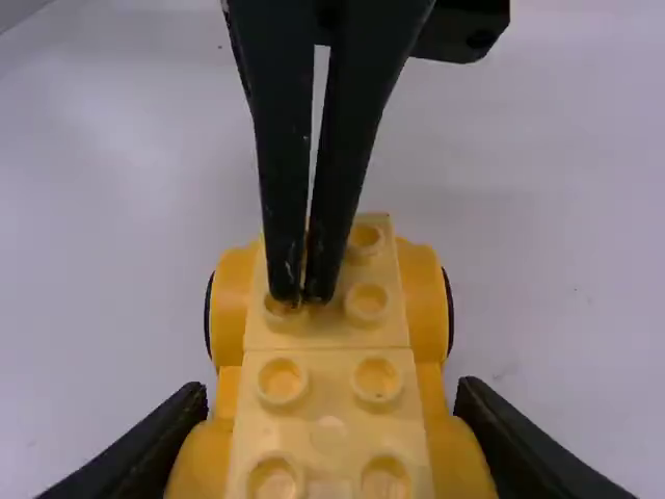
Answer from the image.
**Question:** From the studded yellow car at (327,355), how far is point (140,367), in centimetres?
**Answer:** approximately 7 cm

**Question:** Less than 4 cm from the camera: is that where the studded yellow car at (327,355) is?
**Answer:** no

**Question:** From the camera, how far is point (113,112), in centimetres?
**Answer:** approximately 21 cm

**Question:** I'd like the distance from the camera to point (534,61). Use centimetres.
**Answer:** approximately 25 cm

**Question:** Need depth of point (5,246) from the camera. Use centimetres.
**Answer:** approximately 15 cm

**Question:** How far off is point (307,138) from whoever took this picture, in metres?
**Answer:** approximately 0.06 m

